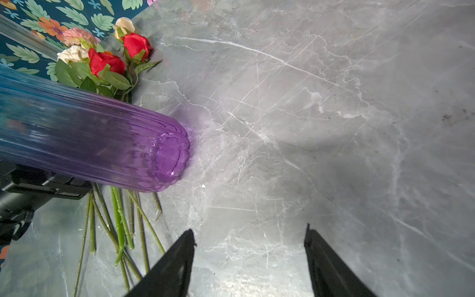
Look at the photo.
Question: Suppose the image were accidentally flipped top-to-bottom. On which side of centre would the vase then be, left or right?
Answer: left

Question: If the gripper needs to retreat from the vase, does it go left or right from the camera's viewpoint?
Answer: right

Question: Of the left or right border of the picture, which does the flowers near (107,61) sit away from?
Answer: right

